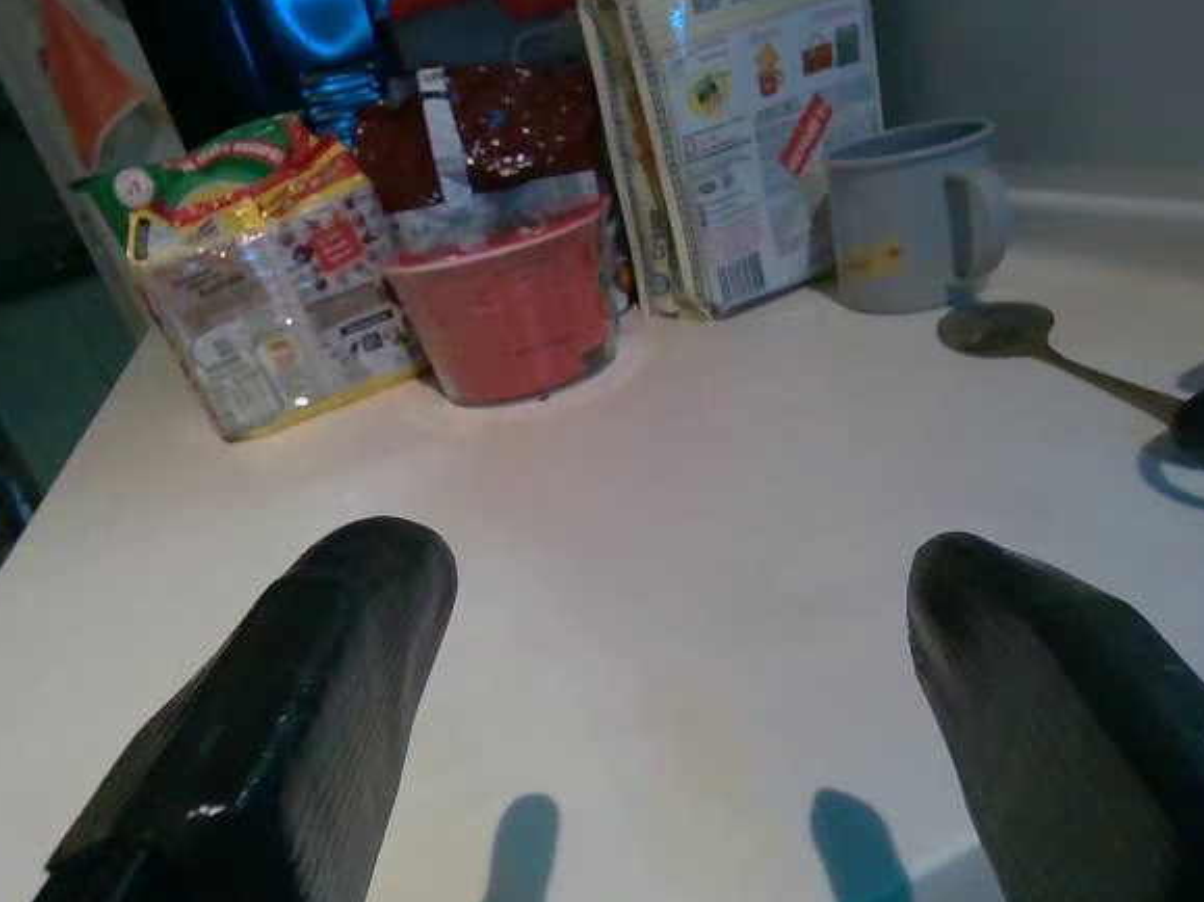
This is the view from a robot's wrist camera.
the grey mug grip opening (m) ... 0.082
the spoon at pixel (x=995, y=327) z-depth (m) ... 0.388
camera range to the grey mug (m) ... 0.404
